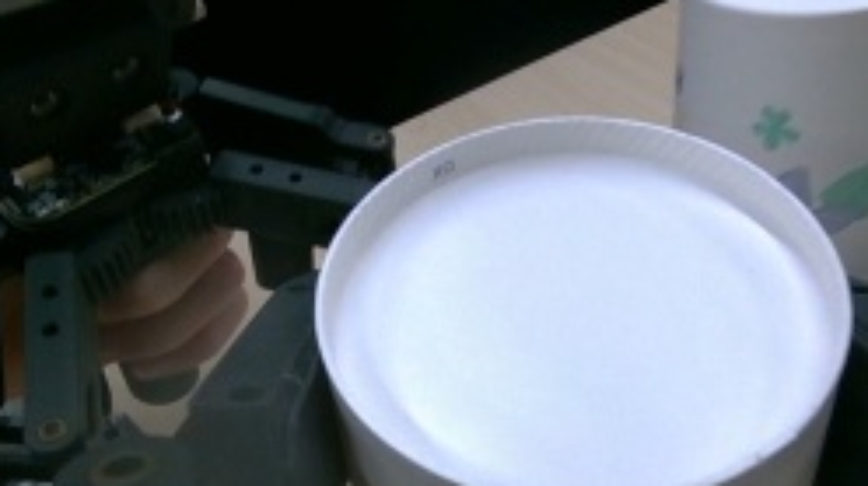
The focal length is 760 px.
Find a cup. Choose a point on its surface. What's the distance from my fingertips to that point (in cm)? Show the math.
Where the fingertips would meet: at (562, 316), depth: about 11.2 cm
Cup: at (582, 284), depth: about 8.4 cm
Ahead = object depth - fingertip depth = 8.4 - 11.2 = -2.8 cm
Right of the fingertips: about 0.0 cm
Down from the fingertips: about -0.5 cm
Straight-line distance = sqrt(ahead^2 + right^2 + down^2) = sqrt((-2.8)^2 + 0.0^2 + (-0.5)^2) = 2.8 cm
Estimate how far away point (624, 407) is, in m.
0.07
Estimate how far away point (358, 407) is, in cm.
7.3
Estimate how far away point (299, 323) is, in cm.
8.6
